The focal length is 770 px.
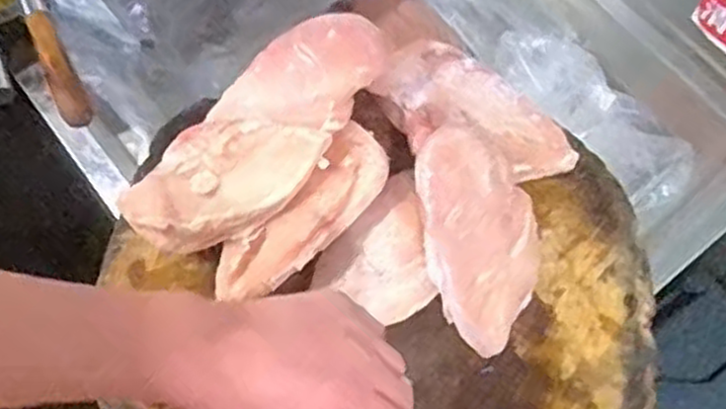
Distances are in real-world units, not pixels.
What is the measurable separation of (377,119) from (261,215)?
0.134 metres

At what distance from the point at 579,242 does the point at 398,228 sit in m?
0.146

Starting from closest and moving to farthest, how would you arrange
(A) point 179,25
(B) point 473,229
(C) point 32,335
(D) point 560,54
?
(C) point 32,335 → (B) point 473,229 → (D) point 560,54 → (A) point 179,25

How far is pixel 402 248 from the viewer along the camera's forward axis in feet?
1.865

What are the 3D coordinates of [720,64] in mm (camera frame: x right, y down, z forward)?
(351, -137, 748)

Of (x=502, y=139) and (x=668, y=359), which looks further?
(x=668, y=359)

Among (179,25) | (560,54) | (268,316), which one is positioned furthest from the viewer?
(179,25)

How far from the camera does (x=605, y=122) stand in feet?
2.352

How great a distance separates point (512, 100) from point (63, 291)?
0.377m

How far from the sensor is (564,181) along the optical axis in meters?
0.611

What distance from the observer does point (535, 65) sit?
0.758m

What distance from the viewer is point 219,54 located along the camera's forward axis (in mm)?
889

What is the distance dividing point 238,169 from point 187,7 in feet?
1.085

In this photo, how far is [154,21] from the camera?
2.656 feet

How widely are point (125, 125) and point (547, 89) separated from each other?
0.413m

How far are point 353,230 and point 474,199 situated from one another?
9.7cm

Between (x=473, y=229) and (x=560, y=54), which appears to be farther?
(x=560, y=54)

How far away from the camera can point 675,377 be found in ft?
3.204

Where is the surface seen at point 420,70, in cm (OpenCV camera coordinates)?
(4.5, -10.5, 60.0)

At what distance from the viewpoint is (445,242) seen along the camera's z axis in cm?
54.0

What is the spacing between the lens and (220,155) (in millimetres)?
566

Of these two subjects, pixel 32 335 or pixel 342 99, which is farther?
pixel 342 99

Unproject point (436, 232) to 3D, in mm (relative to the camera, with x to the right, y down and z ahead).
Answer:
(51, 20, 538)
